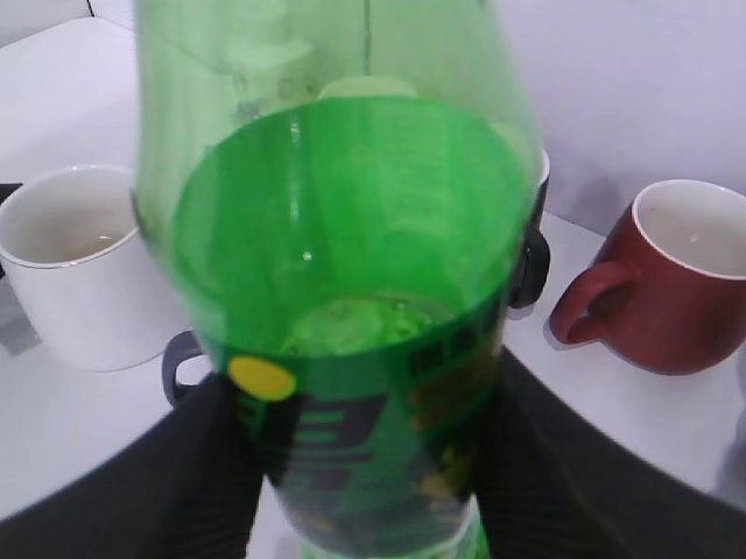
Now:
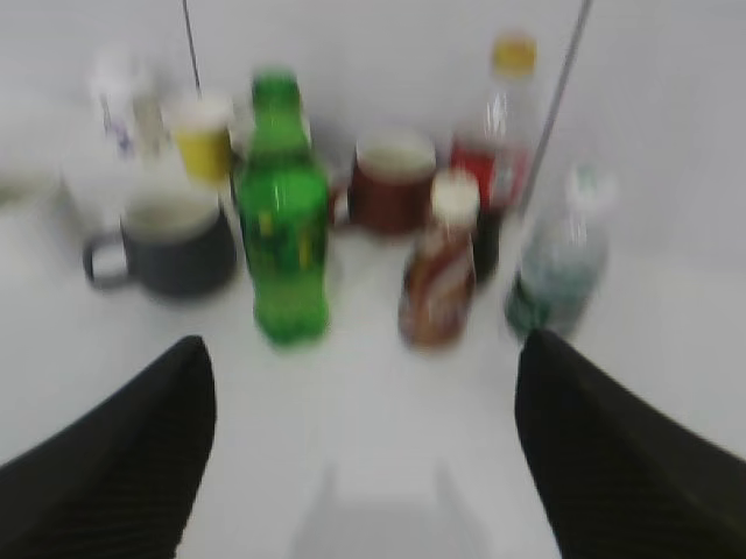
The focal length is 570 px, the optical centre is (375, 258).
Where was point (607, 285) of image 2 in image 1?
out of view
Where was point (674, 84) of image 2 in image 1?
out of view
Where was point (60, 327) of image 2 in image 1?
out of view
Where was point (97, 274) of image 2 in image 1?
out of view
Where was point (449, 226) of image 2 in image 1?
out of view
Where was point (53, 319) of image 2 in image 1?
out of view
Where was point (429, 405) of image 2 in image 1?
out of view
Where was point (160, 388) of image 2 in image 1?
on the gripper
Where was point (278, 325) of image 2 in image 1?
out of view
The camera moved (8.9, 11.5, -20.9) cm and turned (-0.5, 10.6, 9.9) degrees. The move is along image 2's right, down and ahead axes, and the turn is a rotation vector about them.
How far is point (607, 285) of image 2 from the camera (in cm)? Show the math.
In image 1: out of view, so can't triangulate
Estimated depth ≈ 39.0 cm
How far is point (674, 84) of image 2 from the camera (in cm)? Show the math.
In image 1: out of view, so can't triangulate
Estimated depth ≈ 38.7 cm
